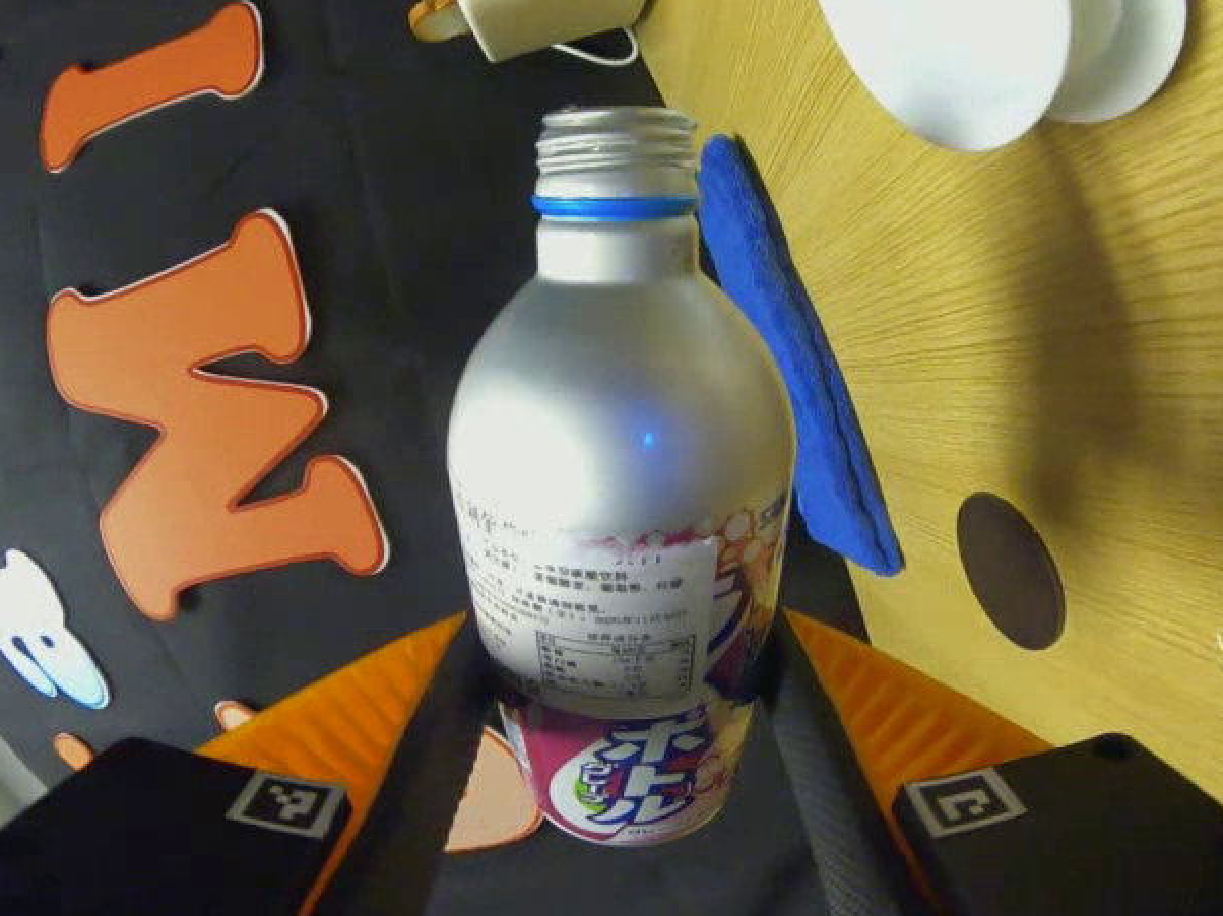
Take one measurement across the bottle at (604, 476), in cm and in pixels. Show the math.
Real size ≈ 5.5 cm
Endpoints: (449, 476), (791, 476)
Size in pixels = 791 - 449 = 342 px
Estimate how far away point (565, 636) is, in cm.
9.9
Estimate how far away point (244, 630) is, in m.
0.472
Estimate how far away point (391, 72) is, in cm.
53.1
